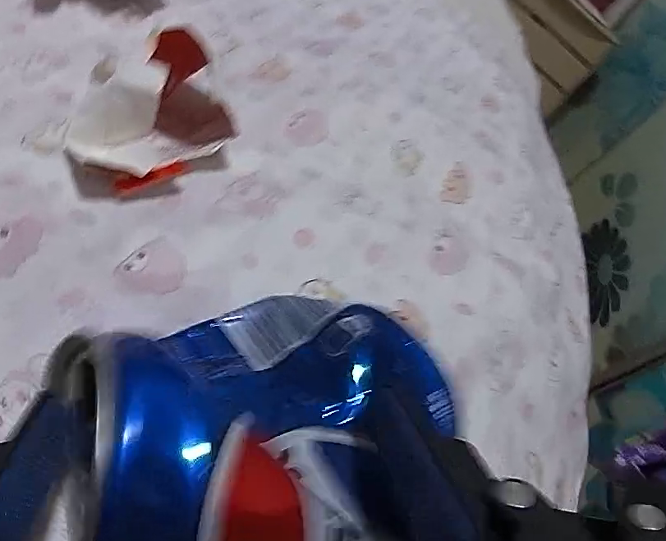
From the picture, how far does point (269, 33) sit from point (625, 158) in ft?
4.318

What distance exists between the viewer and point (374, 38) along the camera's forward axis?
0.405 metres

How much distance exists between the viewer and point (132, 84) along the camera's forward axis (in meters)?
0.176

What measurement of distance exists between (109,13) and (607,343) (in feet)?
3.713

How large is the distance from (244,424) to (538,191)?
33.6cm

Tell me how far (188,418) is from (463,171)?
0.912ft

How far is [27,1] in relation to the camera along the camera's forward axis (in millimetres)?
236

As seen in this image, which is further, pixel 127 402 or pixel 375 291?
pixel 375 291

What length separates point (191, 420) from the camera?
0.092 m

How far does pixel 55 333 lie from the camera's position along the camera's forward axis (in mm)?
134

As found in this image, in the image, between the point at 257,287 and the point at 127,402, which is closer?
the point at 127,402

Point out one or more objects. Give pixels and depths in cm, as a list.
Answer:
- dented blue can (259, 445): 9.9 cm

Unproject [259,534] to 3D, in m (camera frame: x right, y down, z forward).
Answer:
(-0.012, 0.052, 0.089)

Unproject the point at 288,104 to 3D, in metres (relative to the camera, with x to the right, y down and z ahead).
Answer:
(-0.024, -0.099, 0.290)

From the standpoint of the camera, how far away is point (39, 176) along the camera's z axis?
0.584 ft

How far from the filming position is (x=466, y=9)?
58.1 cm

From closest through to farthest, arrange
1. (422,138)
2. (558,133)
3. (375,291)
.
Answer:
(375,291)
(422,138)
(558,133)

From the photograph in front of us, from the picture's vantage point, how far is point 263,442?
0.100m
